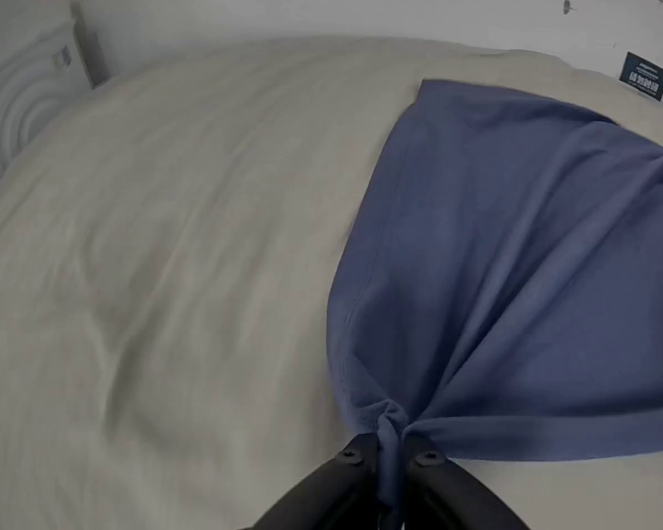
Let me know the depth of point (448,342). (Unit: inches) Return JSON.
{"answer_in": 5.7}

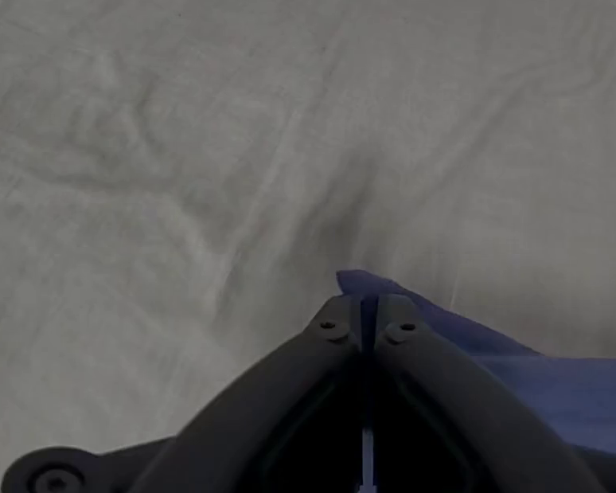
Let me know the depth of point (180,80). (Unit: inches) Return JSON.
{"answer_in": 13.8}

